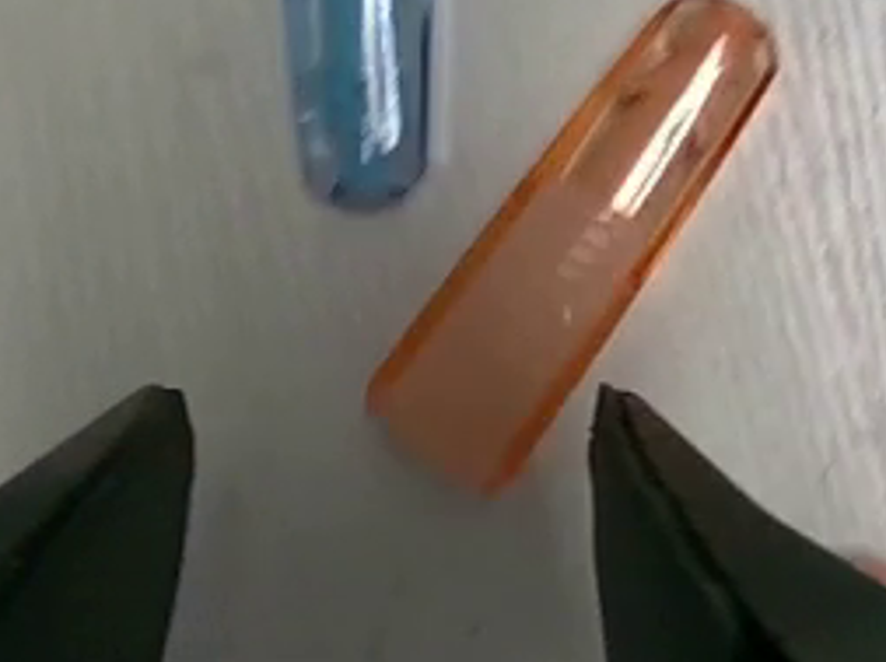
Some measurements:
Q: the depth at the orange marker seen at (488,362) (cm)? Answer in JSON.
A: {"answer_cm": 21}
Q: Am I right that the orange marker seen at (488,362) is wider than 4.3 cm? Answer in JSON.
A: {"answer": false}
